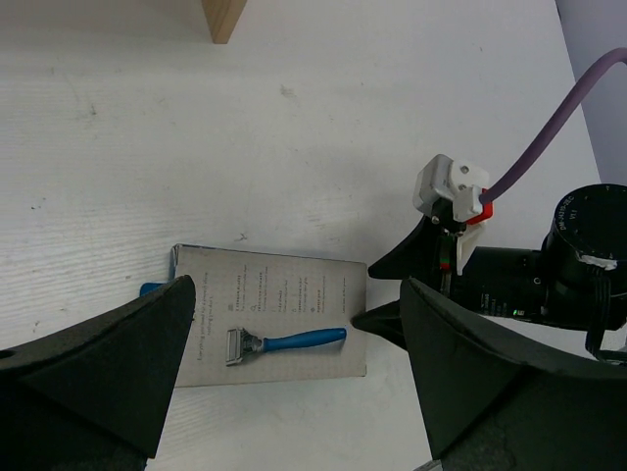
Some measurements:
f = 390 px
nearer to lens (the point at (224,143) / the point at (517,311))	the point at (517,311)
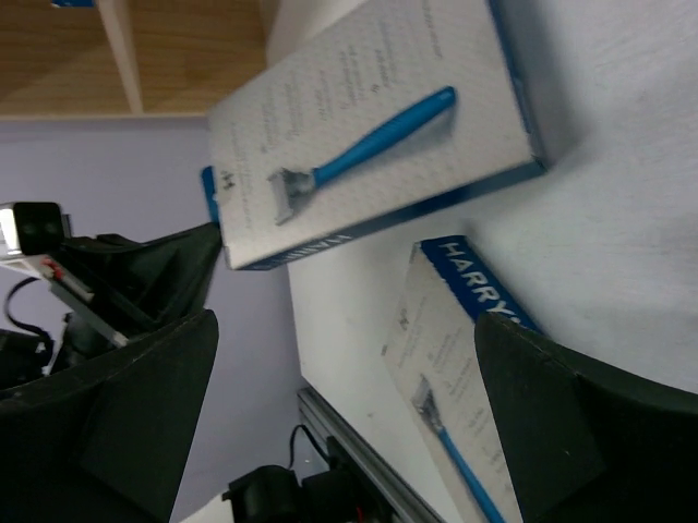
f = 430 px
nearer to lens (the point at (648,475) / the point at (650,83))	the point at (648,475)
